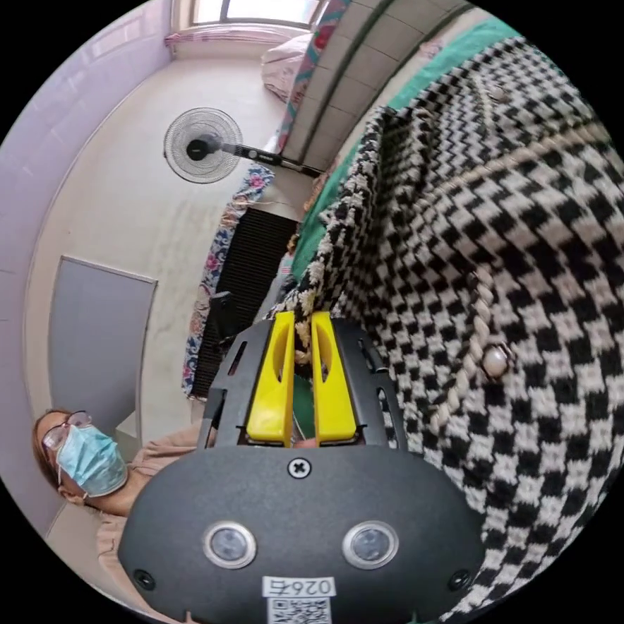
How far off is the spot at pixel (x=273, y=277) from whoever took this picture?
About 1.552 m

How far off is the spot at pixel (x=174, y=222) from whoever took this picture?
About 1.436 m

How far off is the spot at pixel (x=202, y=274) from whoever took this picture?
About 1.526 m

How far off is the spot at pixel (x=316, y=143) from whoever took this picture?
About 1.304 m

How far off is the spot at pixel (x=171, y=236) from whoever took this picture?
About 1.439 m

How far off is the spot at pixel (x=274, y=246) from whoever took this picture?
About 1.542 m

